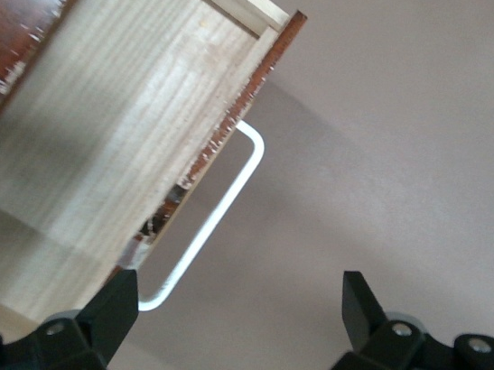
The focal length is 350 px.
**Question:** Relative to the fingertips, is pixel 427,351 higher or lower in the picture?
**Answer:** Pixel 427,351 is lower in the picture.

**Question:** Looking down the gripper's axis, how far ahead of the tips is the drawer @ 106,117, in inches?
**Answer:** Around 4.8 inches to go.

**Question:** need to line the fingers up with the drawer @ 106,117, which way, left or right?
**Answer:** Easy: left.

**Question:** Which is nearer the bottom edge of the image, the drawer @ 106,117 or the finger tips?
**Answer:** The finger tips are nearer the bottom of the image than the drawer @ 106,117.

